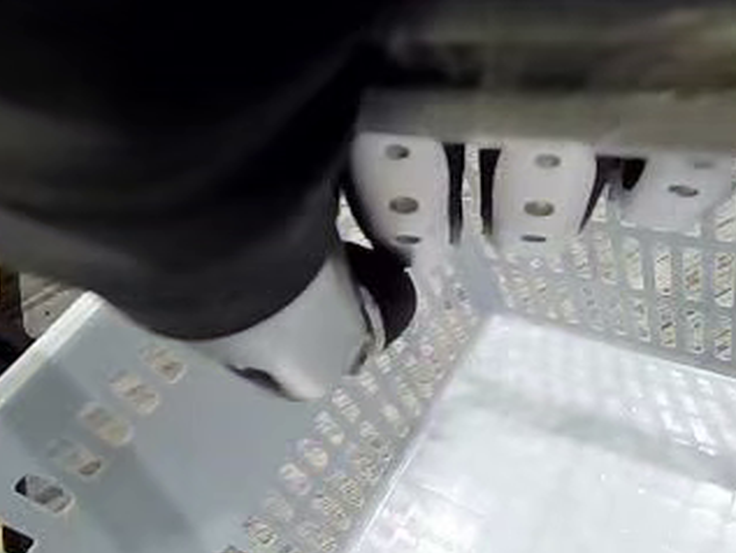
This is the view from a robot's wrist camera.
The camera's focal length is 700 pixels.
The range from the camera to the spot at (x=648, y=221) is 10.1 cm.
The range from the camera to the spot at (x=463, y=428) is 35.9 cm.
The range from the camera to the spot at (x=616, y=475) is 31.9 cm.
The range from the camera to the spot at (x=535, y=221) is 10.0 cm.
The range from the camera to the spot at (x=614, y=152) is 6.0 cm.
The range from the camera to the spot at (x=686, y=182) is 9.0 cm.
